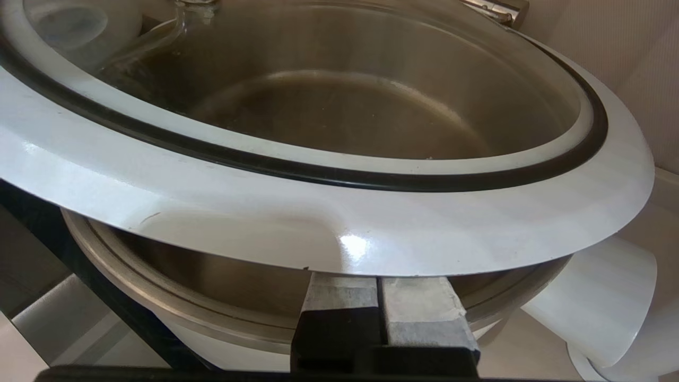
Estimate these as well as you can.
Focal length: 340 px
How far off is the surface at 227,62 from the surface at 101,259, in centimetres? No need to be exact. 20 centimetres
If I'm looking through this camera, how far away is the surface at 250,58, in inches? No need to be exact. 11 inches
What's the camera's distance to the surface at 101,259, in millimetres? 118 millimetres
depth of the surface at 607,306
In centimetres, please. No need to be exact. 17 centimetres
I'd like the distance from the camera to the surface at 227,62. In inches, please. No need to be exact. 11 inches
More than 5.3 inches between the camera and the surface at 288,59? yes
